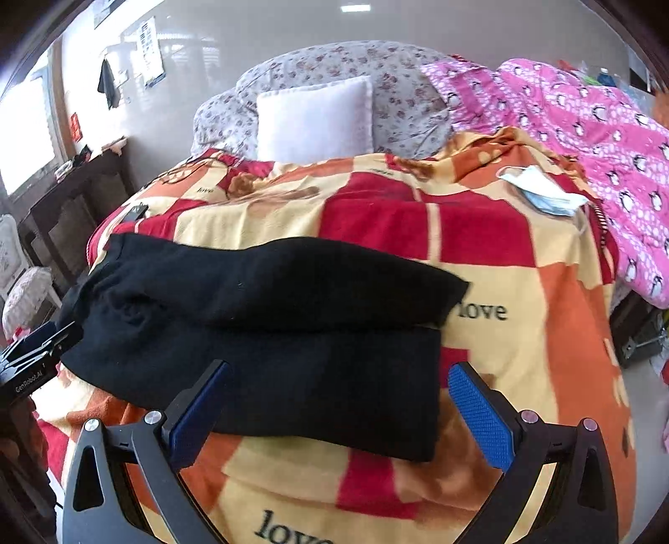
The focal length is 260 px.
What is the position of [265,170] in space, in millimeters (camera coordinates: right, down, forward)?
(-218, -345, 686)

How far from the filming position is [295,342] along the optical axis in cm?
20.3

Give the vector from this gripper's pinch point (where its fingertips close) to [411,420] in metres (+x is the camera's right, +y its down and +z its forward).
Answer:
(0.045, 0.048, 0.015)

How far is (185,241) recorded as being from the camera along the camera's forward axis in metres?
0.32

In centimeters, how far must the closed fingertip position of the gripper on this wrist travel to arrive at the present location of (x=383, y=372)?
5.9

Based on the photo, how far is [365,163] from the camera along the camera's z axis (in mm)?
568

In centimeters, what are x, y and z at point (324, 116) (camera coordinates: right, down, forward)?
(-4.4, -51.1, 64.8)

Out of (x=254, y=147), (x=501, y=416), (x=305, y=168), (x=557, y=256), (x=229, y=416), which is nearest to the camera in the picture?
(x=501, y=416)

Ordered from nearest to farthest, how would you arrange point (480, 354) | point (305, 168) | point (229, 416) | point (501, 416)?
point (501, 416) < point (229, 416) < point (480, 354) < point (305, 168)

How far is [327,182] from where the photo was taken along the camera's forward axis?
0.44 m

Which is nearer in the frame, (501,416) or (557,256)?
(501,416)

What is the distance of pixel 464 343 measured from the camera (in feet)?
0.66

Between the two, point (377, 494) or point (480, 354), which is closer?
point (377, 494)

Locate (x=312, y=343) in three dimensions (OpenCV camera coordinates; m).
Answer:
(-0.021, 0.045, 0.200)

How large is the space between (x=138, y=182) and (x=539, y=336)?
2212 mm

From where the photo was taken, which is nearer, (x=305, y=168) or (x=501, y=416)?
(x=501, y=416)

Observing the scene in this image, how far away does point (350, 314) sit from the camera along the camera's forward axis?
0.668 ft

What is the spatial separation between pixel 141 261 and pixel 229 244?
0.461 ft

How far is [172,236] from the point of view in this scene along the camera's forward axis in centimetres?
32.5

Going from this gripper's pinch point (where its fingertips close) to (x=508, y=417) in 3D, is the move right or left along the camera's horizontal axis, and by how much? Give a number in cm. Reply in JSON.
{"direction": "right", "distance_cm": 5.4}

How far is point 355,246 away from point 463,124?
2.536 ft

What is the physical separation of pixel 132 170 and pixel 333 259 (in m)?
2.06

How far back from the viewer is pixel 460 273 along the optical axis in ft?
0.81

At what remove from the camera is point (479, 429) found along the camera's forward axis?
0.243 ft

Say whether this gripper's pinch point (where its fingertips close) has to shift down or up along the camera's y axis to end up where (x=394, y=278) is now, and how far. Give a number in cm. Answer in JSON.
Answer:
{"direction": "up", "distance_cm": 4.3}

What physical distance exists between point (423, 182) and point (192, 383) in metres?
0.57

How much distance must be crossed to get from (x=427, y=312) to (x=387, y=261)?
0.05m
